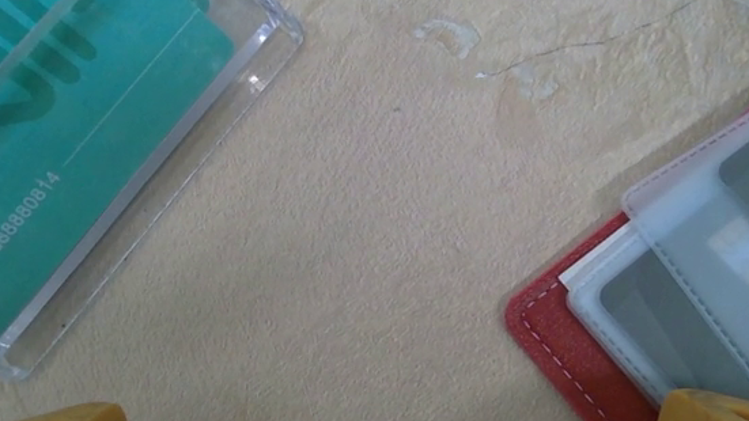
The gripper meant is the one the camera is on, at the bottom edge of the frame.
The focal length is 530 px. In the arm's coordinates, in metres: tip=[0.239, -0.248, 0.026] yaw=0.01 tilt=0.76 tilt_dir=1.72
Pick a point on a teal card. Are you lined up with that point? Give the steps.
Teal card: pixel (82, 113)
Spot straight below the gripper: (395, 415)
Offset right in the picture ~ -0.062 m
Offset up in the picture ~ 0.059 m
Picture right, in the arm's axes = (cos(yaw), sin(yaw)) = (cos(0.01), sin(0.01)) = (1.000, 0.010)
Picture up, in the arm's axes = (-sin(yaw), cos(yaw)) = (-0.010, 1.000)
Move = offset right * picture right + offset up * picture up = -0.062 * (1.000, 0.010) + 0.059 * (-0.010, 1.000) = (-0.063, 0.058) m
Goal = tip + move = (0.239, -0.248) + (-0.063, 0.058) = (0.176, -0.190) m
Length of the move = sqrt((-0.063)**2 + 0.058**2) = 0.086 m
Lined up (within 0.02 m)? 0.086 >= 0.02, so no
